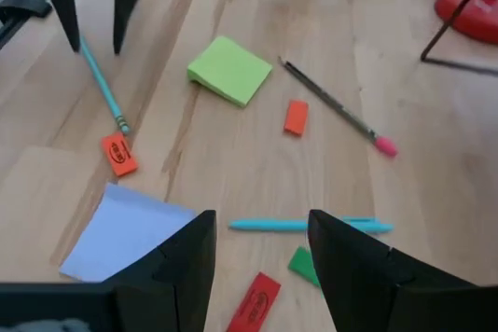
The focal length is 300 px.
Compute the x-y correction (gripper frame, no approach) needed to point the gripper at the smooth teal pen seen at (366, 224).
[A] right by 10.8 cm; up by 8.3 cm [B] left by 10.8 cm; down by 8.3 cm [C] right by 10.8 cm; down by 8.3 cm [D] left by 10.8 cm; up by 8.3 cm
C
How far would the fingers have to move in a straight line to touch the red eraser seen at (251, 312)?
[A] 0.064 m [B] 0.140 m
B
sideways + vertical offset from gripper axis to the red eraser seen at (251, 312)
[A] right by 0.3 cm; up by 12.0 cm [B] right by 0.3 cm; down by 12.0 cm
B
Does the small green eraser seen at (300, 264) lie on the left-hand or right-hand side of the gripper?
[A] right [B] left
A
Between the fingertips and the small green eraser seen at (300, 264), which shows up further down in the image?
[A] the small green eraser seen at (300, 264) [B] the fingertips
A
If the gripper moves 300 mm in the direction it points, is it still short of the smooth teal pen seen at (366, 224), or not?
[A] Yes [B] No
B
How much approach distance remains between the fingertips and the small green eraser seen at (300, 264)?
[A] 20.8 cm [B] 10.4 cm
B
